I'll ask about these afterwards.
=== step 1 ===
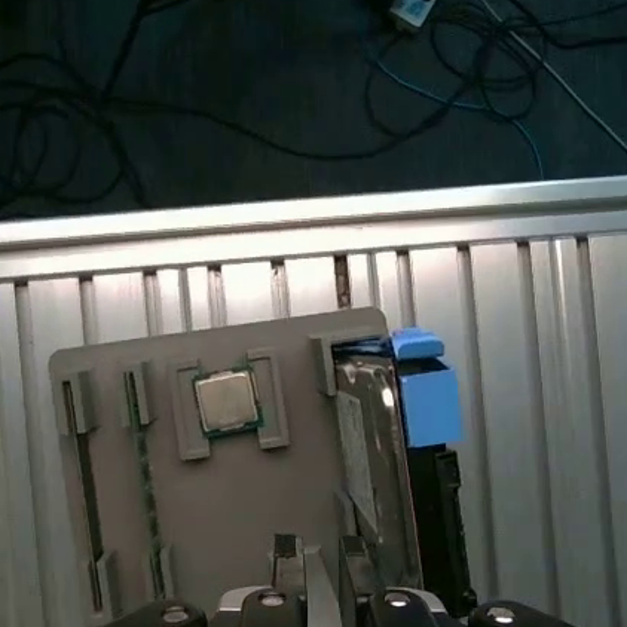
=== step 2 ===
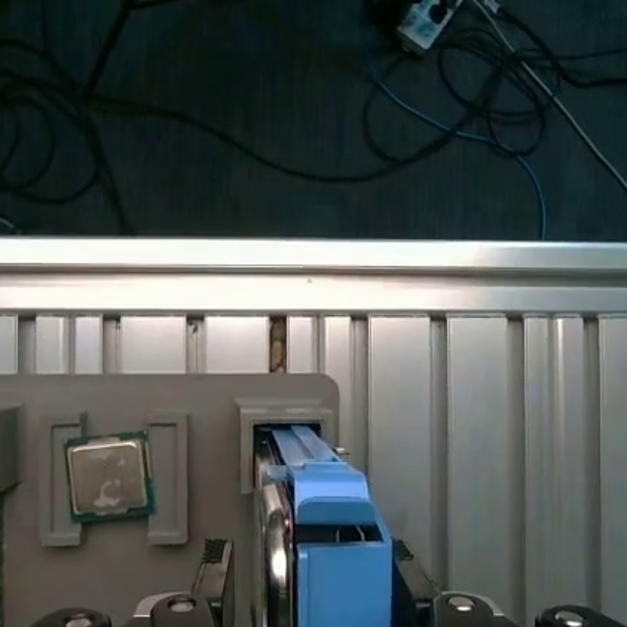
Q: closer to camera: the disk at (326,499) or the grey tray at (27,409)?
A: disk
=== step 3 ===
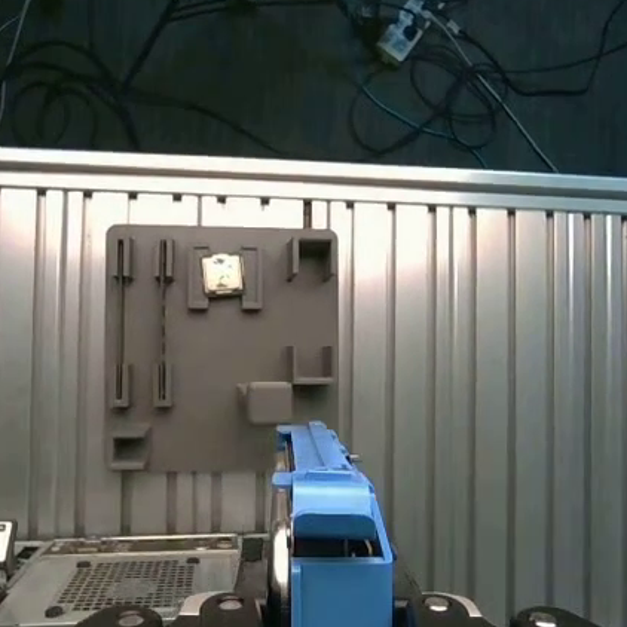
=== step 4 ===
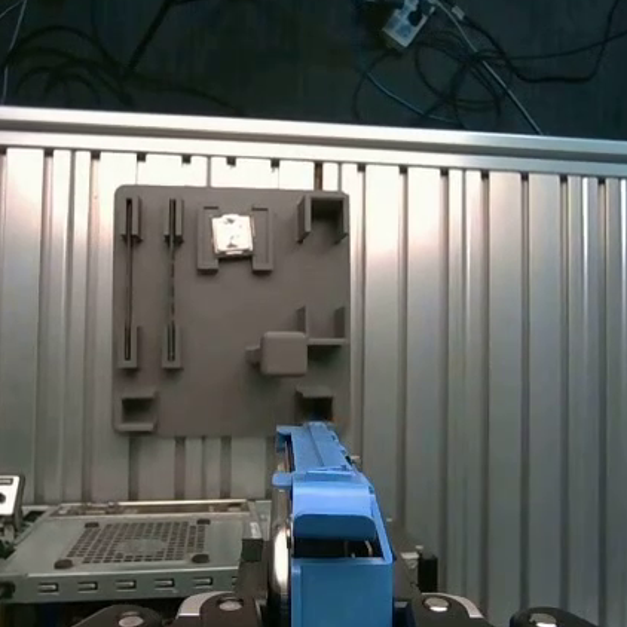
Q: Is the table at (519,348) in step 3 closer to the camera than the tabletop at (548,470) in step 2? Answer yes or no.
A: no
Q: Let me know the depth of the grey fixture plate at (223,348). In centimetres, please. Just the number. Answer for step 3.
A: 52.7
